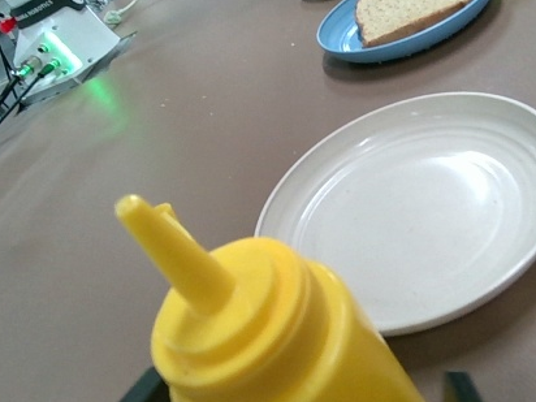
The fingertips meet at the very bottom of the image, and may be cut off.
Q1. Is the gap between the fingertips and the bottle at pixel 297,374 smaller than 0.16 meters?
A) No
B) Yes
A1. B

